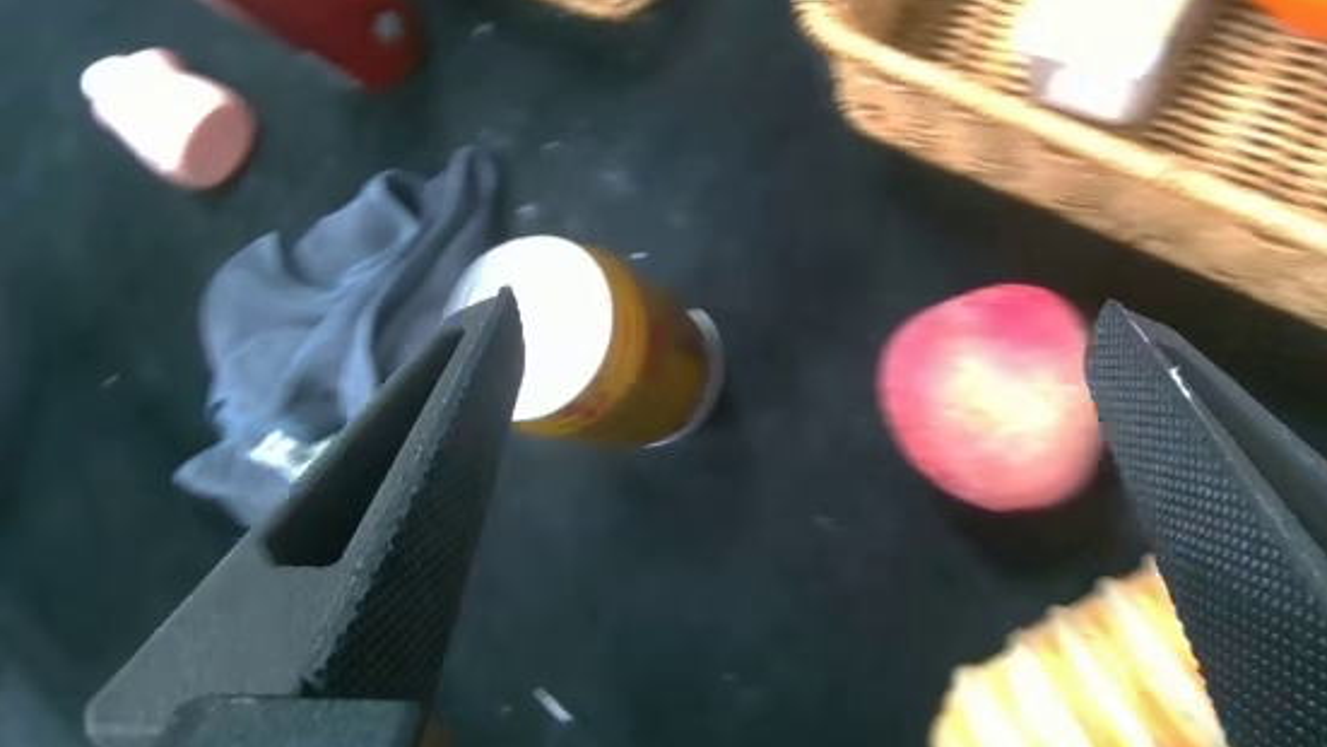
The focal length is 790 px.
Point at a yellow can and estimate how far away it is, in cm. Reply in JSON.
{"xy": [624, 353], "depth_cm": 24.5}
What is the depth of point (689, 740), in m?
0.295
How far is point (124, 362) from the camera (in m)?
0.438
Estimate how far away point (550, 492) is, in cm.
33.4
